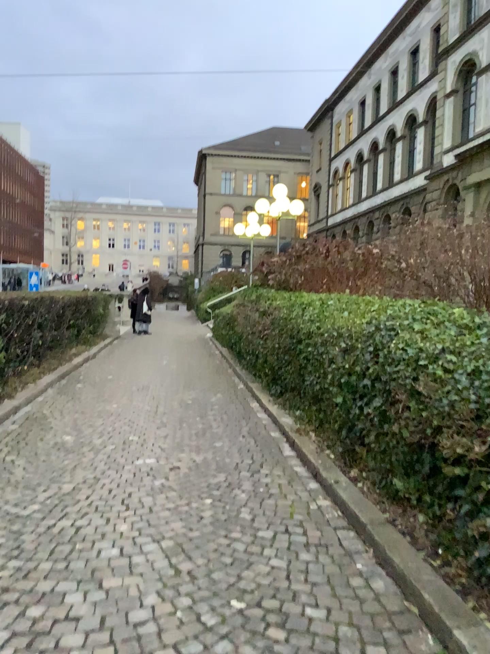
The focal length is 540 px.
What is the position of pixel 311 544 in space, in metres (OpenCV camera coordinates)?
(0.38, 1.27, 3.07)

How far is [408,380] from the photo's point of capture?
351 centimetres

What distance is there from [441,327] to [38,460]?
342cm

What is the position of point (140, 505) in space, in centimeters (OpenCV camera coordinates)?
(-69, 123, 357)

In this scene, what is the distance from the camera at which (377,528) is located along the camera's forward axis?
3156mm

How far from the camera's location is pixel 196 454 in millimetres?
4656

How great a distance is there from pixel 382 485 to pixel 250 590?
1.32m

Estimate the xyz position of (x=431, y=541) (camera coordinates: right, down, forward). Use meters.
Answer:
(0.99, 1.17, 2.87)

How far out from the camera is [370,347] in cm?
438

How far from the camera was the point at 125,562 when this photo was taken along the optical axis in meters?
2.83

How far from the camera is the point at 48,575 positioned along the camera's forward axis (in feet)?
8.83

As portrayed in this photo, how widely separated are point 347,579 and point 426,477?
774mm

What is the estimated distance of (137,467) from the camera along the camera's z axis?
4332 millimetres

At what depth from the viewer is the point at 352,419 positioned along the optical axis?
14.1 feet

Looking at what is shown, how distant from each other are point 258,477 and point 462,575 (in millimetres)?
1826

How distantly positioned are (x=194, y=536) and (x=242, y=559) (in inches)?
14.9

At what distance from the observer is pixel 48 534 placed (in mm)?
3148
